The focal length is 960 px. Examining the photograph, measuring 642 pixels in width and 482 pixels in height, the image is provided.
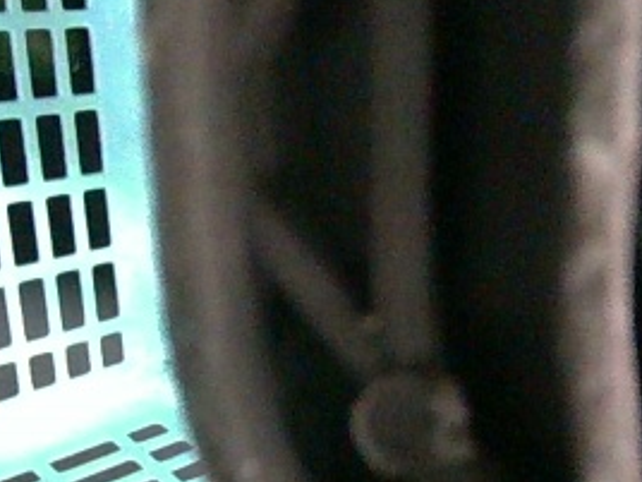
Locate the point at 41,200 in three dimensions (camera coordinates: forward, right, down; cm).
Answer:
(32.6, -9.0, -1.3)

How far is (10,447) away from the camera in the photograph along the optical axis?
0.329 meters

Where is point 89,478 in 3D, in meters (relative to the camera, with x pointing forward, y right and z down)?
(0.323, -0.077, 0.079)

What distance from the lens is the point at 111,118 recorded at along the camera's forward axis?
0.338m

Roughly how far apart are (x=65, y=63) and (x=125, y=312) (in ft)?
0.295

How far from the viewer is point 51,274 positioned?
1.094 ft

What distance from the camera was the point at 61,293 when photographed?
338 millimetres

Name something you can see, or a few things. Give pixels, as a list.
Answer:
- brown-purple handle (621, 317)

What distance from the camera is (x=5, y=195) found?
1.040 ft

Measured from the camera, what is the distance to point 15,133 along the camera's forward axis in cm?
31.6

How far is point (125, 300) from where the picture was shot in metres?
0.355

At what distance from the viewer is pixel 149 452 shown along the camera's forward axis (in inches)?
13.26
